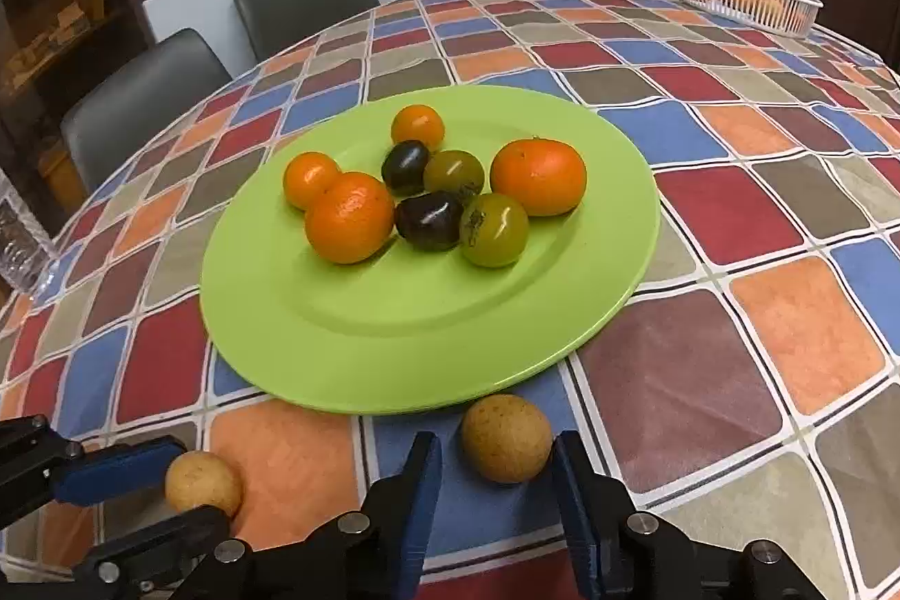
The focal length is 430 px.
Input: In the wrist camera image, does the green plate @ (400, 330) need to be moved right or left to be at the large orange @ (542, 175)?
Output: Right.
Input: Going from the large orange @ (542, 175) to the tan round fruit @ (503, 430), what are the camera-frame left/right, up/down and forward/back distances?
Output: 0.6 inches to the left; 3.5 inches down; 1.8 inches back.
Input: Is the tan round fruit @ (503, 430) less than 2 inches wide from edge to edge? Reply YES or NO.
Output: YES.
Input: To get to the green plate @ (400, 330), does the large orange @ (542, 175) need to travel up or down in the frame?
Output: Down.
